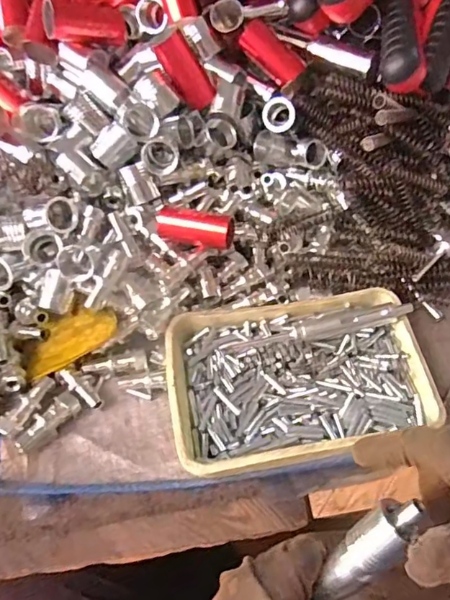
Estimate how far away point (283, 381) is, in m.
0.395
